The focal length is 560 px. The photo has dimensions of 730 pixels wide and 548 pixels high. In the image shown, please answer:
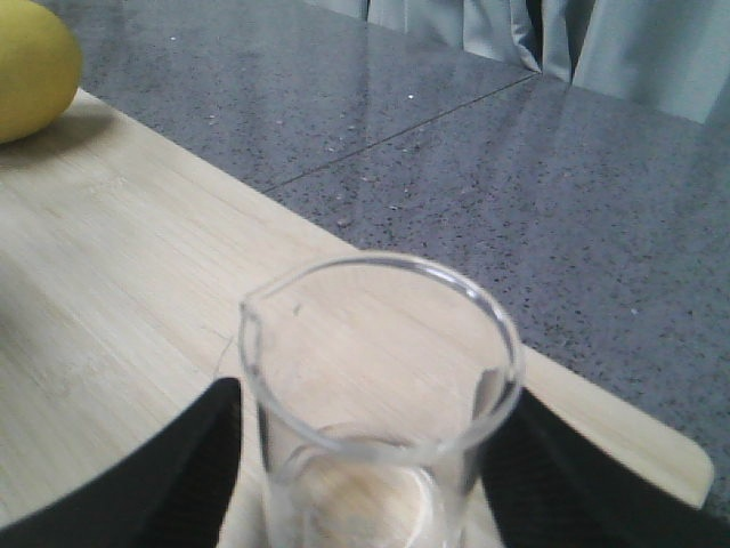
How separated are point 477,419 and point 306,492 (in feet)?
0.114

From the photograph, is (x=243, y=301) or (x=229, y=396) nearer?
(x=229, y=396)

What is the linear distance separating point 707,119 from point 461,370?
1.360ft

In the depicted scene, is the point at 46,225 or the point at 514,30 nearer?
the point at 46,225

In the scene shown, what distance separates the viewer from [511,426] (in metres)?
0.094

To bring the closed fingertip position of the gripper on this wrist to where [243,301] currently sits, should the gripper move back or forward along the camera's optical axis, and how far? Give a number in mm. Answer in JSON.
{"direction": "forward", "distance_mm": 65}

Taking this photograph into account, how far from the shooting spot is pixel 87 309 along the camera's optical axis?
0.182m

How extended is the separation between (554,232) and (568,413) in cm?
13.2

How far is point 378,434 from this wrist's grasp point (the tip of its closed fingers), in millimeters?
14

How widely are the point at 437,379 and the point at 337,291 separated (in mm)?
30

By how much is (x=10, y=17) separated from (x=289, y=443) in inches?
9.53

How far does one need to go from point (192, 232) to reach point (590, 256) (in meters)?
0.176

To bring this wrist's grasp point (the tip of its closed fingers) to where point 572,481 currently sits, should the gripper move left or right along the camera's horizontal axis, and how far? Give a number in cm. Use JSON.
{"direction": "right", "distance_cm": 2.7}

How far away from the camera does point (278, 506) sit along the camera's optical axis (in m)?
0.106

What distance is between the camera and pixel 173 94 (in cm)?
37.7

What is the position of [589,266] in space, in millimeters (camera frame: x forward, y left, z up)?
(252, -99, -2)

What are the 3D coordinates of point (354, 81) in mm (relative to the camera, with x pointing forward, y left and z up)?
(427, 12, 137)

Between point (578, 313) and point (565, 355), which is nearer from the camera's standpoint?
point (565, 355)

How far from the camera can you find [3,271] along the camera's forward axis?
0.636 ft

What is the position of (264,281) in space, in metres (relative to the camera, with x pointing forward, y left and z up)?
(0.199, 0.038, -0.007)

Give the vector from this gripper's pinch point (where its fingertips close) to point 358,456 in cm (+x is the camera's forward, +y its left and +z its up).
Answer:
(-4.2, 0.2, 0.6)

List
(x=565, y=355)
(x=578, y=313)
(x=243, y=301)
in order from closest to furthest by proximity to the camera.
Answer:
1. (x=243, y=301)
2. (x=565, y=355)
3. (x=578, y=313)

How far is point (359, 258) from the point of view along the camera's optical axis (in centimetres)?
10.8

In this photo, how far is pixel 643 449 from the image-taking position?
15.2 centimetres

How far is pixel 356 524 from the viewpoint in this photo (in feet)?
0.320

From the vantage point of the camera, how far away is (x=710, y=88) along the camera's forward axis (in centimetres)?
41.9

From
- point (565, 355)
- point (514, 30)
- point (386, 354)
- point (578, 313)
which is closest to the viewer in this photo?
point (386, 354)
